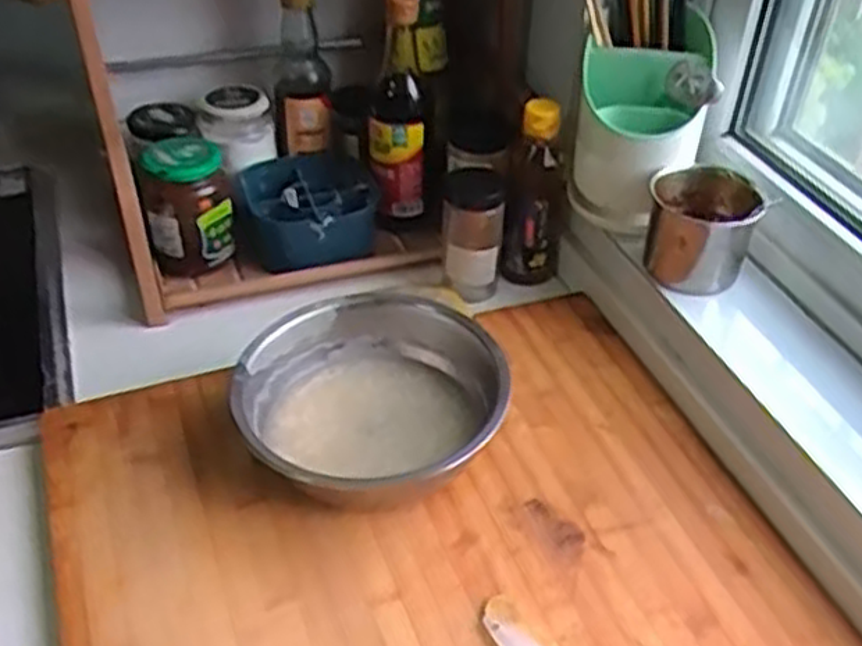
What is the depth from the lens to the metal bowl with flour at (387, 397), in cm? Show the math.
Edge pixels: (228, 397), (511, 397)
Physical size parallel to the image plane ~ 21.4 cm
Size in the image = 511 - 228 = 283 px
Focal length ~ 910 px
Depth = focal length * physical size / size in the image = 910 * 21.4 / 283 = 68.8 cm
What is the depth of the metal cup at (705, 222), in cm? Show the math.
Edge pixels: (705, 164), (705, 296)
Physical size parallel to the image plane ~ 11.3 cm
Size in the image = 296 - 164 = 132 px
Depth = focal length * physical size / size in the image = 910 * 11.3 / 132 = 77.9 cm
